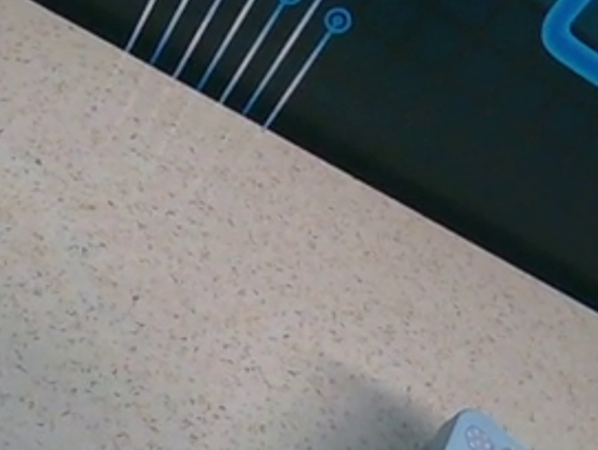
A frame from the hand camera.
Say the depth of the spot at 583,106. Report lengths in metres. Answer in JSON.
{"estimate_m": 0.622}
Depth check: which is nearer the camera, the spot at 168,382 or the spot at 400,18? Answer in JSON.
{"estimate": "spot at 168,382"}
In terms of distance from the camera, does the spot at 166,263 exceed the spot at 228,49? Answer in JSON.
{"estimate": false}
